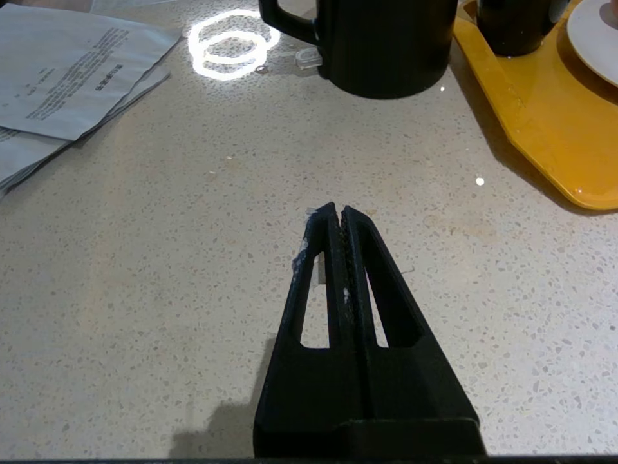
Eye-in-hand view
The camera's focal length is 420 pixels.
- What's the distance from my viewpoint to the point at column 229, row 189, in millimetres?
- about 372 mm
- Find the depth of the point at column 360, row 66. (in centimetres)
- about 40.0 cm
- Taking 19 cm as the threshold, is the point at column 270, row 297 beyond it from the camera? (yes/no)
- yes
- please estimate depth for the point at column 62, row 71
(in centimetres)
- about 47.8 cm
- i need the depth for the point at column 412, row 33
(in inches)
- about 14.5 in
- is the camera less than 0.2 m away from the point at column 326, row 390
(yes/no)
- yes
